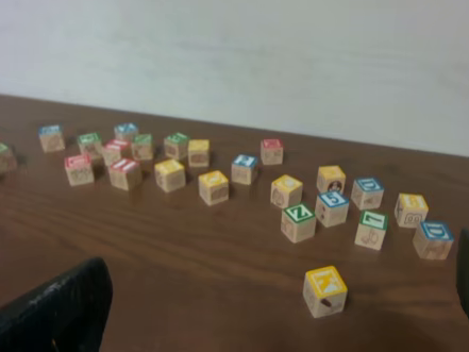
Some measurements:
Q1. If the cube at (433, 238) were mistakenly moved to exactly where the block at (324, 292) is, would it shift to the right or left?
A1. Left.

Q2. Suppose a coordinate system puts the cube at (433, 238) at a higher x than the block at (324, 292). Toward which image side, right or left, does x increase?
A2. Right.

